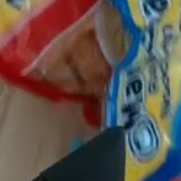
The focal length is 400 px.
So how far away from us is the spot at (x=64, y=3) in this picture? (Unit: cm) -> Approx. 18.4 centimetres
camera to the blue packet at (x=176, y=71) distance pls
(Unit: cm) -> Approx. 18.2 centimetres
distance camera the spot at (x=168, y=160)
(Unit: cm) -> Approx. 19.7 centimetres
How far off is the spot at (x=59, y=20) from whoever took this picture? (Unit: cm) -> Approx. 18.5 centimetres
